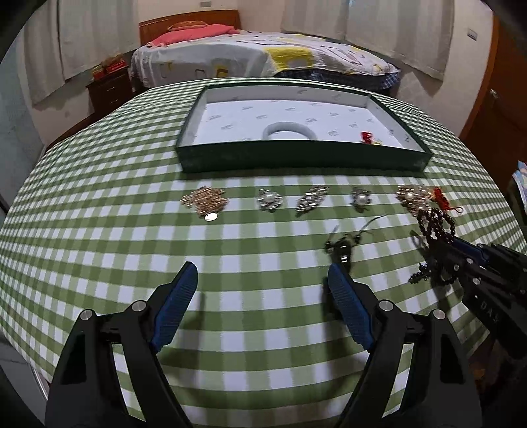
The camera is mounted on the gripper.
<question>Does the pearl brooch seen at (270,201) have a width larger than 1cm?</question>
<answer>Yes.</answer>
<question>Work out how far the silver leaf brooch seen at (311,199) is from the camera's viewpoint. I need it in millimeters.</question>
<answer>Roughly 186mm.</answer>
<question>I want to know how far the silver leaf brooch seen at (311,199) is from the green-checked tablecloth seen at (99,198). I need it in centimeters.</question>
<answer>Roughly 24.2cm.</answer>
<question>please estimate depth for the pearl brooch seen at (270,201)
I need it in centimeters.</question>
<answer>Roughly 18.0cm.</answer>
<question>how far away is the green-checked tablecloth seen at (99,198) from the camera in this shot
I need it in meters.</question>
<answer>Roughly 0.184m.</answer>
